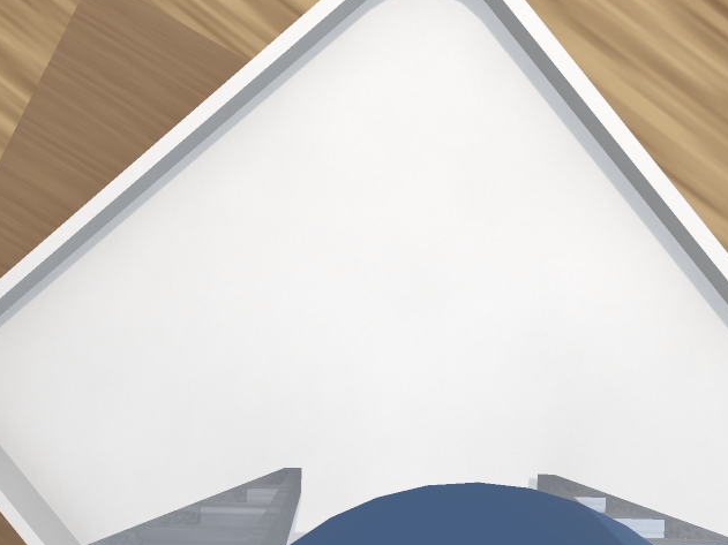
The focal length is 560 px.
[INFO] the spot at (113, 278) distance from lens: 13.9 cm
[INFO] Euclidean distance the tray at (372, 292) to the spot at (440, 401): 3.1 cm
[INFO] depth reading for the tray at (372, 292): 13.5 cm
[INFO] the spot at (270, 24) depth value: 13.6 cm
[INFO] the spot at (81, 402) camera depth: 14.2 cm
